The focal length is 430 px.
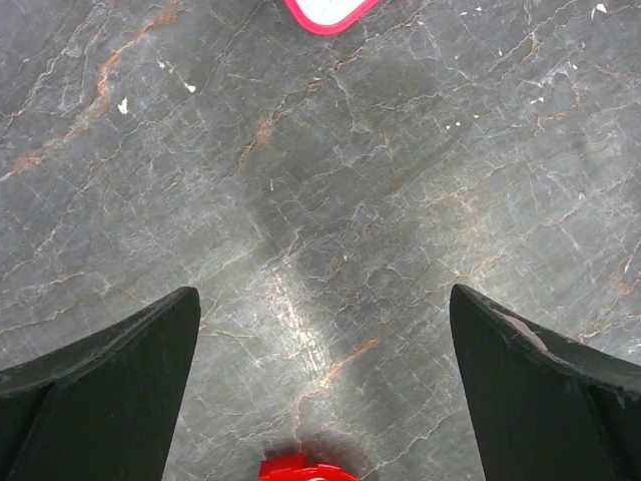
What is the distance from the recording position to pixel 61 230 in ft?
0.997

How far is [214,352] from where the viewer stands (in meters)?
0.314

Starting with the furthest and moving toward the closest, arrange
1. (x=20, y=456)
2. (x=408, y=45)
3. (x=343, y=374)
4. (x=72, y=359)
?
(x=343, y=374)
(x=408, y=45)
(x=72, y=359)
(x=20, y=456)

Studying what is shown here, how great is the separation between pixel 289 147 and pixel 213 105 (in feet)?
0.192

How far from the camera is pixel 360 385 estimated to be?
318 mm

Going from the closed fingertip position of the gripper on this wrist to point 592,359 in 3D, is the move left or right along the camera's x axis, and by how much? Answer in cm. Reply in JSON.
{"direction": "right", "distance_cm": 5.3}

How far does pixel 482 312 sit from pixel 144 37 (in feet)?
0.929

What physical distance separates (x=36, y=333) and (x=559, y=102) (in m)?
0.405

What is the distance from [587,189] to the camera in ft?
0.996

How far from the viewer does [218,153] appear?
0.299 metres

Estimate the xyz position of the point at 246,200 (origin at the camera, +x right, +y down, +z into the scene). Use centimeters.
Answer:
(-5.1, -2.7, 30.2)

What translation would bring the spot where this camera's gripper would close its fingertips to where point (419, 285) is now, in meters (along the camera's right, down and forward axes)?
(0.070, 0.013, 0.161)

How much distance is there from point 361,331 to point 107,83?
0.244m

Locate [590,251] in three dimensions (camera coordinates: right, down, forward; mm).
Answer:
(196, 8, 308)

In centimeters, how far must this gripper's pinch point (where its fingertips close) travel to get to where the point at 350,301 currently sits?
16.5

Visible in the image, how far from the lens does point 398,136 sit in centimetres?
29.8

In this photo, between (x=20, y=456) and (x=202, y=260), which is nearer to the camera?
(x=20, y=456)

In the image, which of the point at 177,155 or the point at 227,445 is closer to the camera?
the point at 177,155

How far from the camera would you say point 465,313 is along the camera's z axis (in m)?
0.132

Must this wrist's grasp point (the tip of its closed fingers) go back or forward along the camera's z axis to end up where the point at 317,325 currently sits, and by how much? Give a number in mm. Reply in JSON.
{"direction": "forward", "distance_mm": 163}

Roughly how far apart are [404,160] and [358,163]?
32mm

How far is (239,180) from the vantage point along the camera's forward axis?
11.85 inches

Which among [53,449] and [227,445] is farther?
[227,445]

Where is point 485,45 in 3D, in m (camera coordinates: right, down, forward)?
(0.113, -0.133, 0.292)

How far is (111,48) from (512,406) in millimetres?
314

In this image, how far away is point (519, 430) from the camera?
0.092m

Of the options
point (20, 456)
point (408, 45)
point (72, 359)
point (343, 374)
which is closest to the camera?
point (20, 456)
